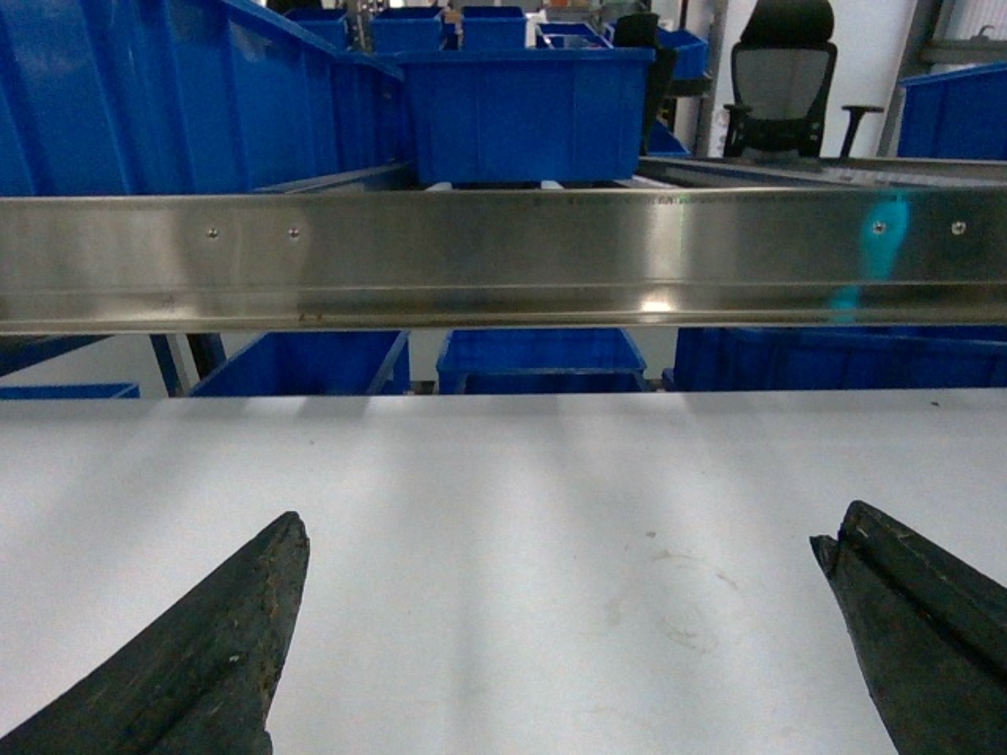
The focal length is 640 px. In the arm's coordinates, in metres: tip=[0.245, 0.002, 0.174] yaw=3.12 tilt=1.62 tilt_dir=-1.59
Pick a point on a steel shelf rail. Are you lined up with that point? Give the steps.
Steel shelf rail: at (505, 260)
Spot straight below the gripper: below the image
Offset right in the image ≈ -0.018 m
Offset up in the image ≈ 0.370 m
Image right, in the arm's axes = (cos(yaw), sin(yaw)) = (cos(3.12), sin(3.12)) = (-1.000, 0.022)
Image up, in the arm's axes = (-sin(yaw), cos(yaw)) = (-0.022, -1.000)
Move = offset right × image right + offset up × image up = -0.018 × (-1.000, 0.022) + 0.370 × (-0.022, -1.000) = (0.010, -0.370) m
New position = tip + move = (0.245, 0.002) + (0.010, -0.370) = (0.255, -0.368) m
Distance to move = √(0.010² + (-0.370)²) = 0.370 m
Lined up (within 0.02 m)? 0.370 ≥ 0.02, so no
